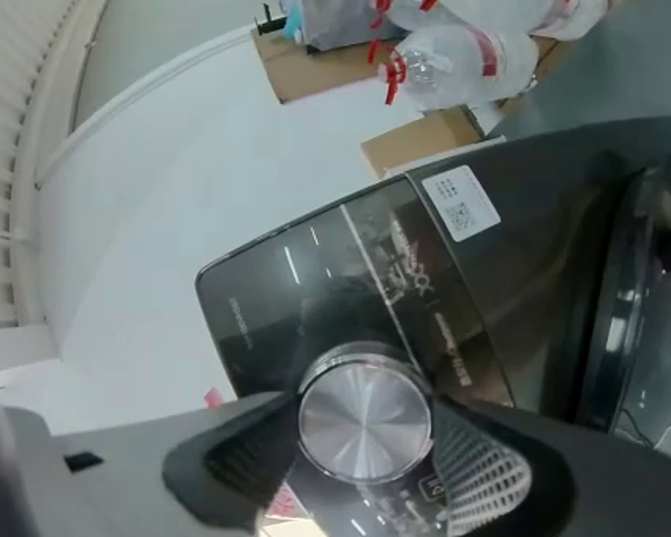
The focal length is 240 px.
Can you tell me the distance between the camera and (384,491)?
3.77 inches

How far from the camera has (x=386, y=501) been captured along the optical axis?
0.312 ft

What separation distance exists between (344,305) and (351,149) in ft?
3.082

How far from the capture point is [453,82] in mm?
517

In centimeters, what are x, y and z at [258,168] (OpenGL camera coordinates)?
(-31.6, 40.2, -92.7)

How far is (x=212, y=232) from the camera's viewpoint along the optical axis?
2.977 feet

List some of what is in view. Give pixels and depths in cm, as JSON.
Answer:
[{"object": "dial", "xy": [365, 419], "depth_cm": 8.8}]

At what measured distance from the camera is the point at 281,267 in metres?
0.127

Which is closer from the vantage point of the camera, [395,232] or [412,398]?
[412,398]

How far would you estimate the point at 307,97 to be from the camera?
0.944m

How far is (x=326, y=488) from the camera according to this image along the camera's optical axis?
0.362 ft

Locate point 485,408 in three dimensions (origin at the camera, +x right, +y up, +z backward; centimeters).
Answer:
(5.0, -4.8, -6.4)

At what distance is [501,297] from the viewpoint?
0.123m

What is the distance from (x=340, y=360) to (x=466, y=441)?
56 mm

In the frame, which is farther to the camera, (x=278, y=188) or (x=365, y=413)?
(x=278, y=188)

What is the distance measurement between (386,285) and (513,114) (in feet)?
2.435

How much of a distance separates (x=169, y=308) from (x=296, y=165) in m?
0.761

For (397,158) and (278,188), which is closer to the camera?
(397,158)
